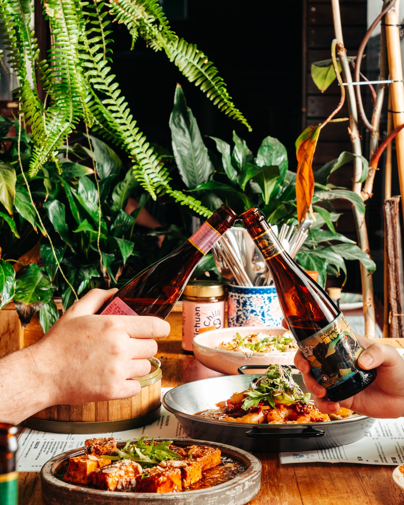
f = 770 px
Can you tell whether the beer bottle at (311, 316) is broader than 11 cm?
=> no
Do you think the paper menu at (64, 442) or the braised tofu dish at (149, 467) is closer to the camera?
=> the braised tofu dish
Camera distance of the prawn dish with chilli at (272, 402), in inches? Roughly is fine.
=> ~39 in
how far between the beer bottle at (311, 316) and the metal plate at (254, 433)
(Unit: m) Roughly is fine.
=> ~0.17 m
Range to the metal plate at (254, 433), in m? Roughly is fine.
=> ~0.89 m
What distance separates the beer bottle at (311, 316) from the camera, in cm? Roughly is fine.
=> ~96 cm
